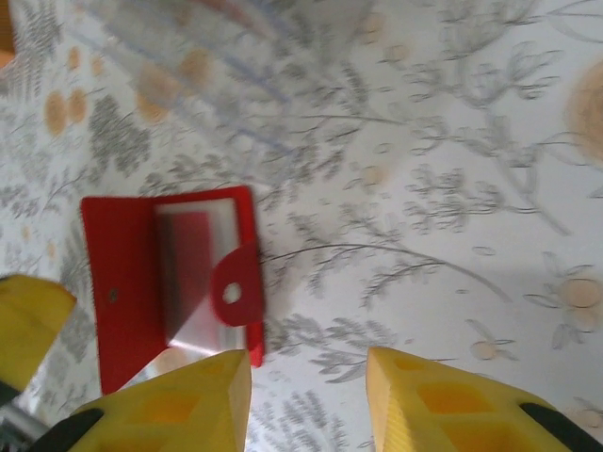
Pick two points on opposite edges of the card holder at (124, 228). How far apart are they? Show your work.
True span ≈ 9.5 cm
Edge pixels: (93, 295), (261, 277)
Span in the image = √((261 − 93)² + (295 − 277)²) = 169 px
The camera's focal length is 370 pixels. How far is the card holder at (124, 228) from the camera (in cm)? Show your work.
Distance = focal length × true span / span in the image = 370 × 9.5 / 169 = 20.8 cm
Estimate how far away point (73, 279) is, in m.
0.339
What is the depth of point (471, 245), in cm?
15.1
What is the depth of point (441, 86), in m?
0.153
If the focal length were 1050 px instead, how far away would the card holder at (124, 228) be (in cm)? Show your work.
Distance = focal length × true span / span in the image = 1050 × 9.5 / 169 = 59.0 cm
